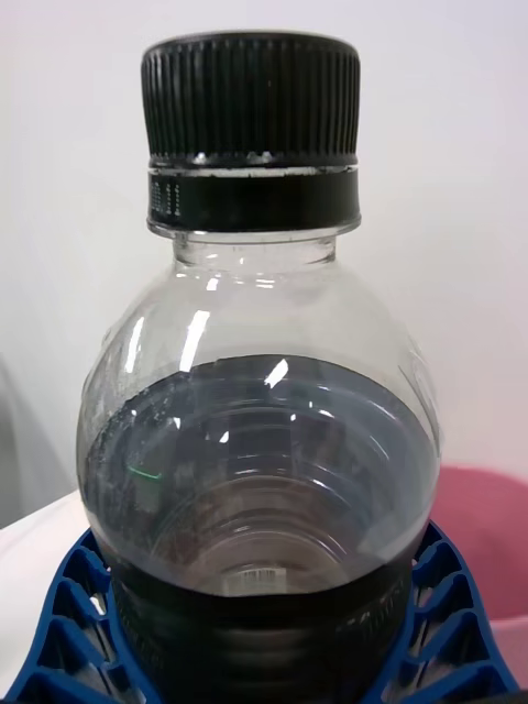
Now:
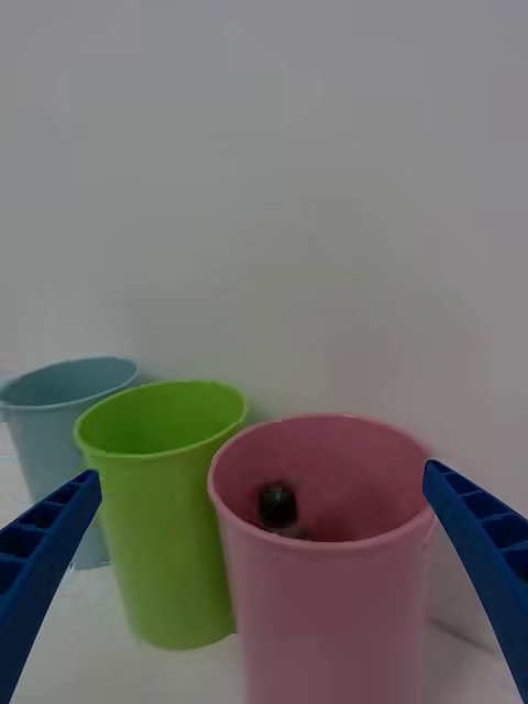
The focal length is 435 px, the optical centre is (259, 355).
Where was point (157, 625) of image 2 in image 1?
out of view
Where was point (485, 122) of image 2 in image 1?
out of view
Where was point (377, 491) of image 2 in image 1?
[497, 556]
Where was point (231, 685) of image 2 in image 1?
out of view
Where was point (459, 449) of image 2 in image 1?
out of view
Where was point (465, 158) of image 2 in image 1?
out of view
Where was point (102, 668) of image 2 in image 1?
out of view
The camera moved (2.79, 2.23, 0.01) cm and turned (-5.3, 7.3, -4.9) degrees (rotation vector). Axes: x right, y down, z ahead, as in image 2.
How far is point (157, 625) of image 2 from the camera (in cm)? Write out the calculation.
Same point in image 1: out of view, so can't triangulate
Depth ~ 41.2 cm
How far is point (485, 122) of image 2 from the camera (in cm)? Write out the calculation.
Same point in image 1: out of view, so can't triangulate
Depth ~ 28.7 cm
